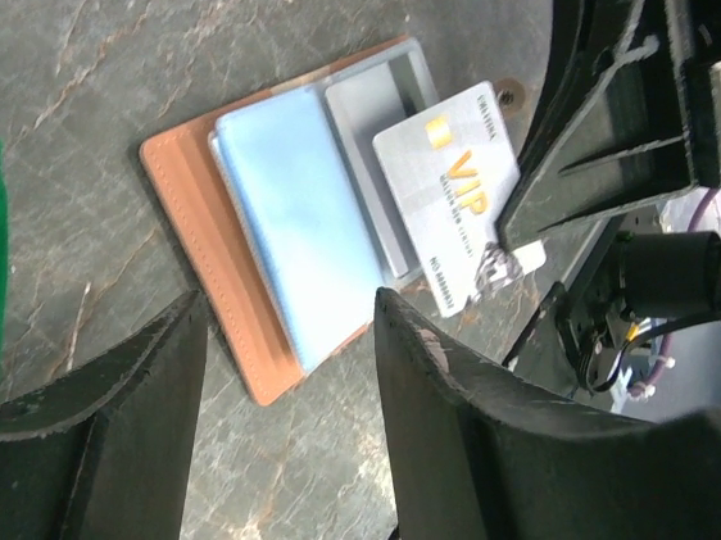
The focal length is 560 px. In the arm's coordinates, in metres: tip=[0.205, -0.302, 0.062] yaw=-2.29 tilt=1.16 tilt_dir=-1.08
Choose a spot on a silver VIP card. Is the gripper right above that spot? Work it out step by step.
Silver VIP card: at (448, 162)
Where the gripper would land: (192, 306)
Offset right in the image ≈ 0.090 m
Offset up in the image ≈ 0.056 m
Image right, in the arm's axes = (cos(yaw), sin(yaw)) = (cos(-2.29), sin(-2.29)) = (-0.659, -0.752)
Image up, in the arm's axes = (-sin(yaw), cos(yaw)) = (0.752, -0.659)
Move = offset right × image right + offset up × image up = 0.090 × (-0.659, -0.752) + 0.056 × (0.752, -0.659) = (-0.017, -0.105) m
Goal = tip + move = (0.205, -0.302) + (-0.017, -0.105) = (0.188, -0.407) m
Length of the move = √((-0.017)² + (-0.105)²) = 0.106 m
Lined up (within 0.02 m)? 0.106 ≥ 0.02, so no
